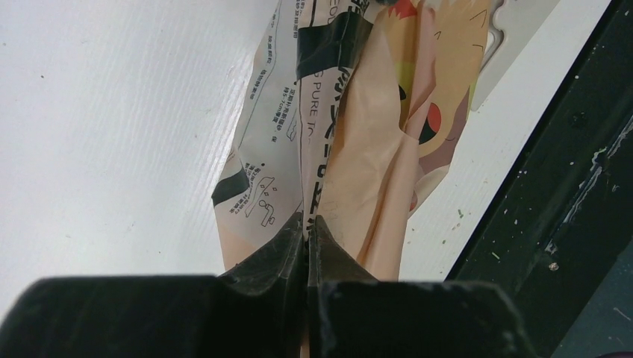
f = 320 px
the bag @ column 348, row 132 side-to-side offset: 1.6cm to the right
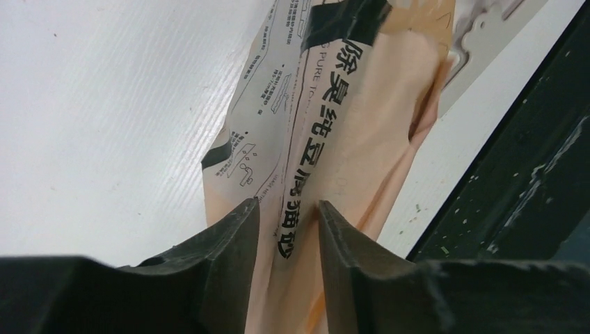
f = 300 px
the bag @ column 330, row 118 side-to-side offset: 1.9cm to the right
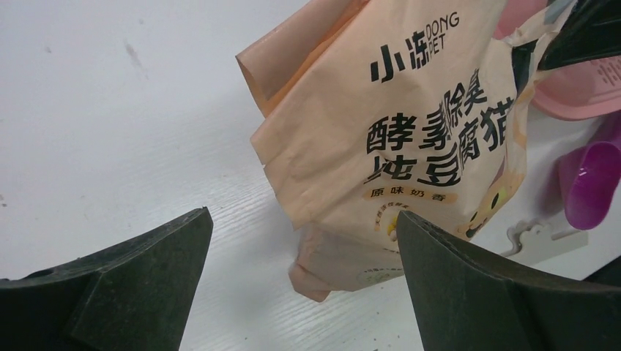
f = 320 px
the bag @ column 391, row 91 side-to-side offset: 3.5cm to the right
